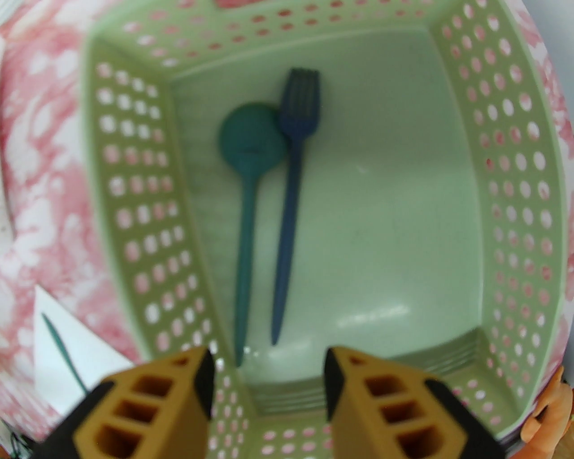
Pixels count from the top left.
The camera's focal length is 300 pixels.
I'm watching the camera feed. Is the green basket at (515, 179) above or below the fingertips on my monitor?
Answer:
In the picture, the green basket at (515, 179) is above the fingertips.
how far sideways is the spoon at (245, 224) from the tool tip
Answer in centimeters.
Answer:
Estimate: 1.6 cm left.
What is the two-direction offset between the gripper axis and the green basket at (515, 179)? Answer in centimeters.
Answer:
Go 13.3 cm right and 4.9 cm up.
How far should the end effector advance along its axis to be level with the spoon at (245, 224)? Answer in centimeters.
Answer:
About 9.8 cm along the axis.
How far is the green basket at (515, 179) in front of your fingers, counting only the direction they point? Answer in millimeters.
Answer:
56 mm.
